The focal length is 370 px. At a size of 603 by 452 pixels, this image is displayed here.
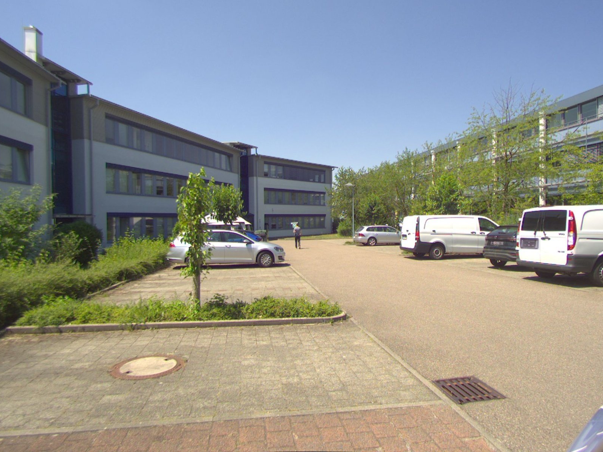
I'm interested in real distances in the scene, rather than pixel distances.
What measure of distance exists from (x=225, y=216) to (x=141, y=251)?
418 centimetres

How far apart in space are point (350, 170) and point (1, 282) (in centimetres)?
4147

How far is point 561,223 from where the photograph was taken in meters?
8.79

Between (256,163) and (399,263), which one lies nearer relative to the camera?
(399,263)

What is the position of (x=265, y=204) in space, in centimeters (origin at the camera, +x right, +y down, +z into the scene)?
(-447, -257, 4652)

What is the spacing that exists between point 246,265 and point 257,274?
276cm

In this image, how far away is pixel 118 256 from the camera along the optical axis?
12.9m

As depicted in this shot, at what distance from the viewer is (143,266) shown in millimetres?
12457

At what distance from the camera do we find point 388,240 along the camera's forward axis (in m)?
27.0

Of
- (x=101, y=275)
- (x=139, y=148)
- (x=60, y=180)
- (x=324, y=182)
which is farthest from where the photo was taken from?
(x=324, y=182)

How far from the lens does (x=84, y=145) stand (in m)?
23.6

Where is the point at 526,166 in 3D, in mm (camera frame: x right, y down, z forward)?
(15582, -3994, 25426)

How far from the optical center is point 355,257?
55.8ft

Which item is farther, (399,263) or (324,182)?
(324,182)

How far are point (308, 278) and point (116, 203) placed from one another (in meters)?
19.9

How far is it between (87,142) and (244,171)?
74.0 ft

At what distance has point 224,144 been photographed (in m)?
39.4

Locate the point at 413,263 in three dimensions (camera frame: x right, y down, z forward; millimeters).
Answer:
(4301, 1365, 14258)

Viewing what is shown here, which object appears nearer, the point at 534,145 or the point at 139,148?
the point at 534,145

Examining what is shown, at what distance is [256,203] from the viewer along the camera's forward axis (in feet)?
149

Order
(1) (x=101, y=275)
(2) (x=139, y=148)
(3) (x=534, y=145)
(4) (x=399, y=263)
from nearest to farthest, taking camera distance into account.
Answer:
1. (1) (x=101, y=275)
2. (4) (x=399, y=263)
3. (3) (x=534, y=145)
4. (2) (x=139, y=148)

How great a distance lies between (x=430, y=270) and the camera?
39.3 feet

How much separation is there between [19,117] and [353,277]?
17919 millimetres
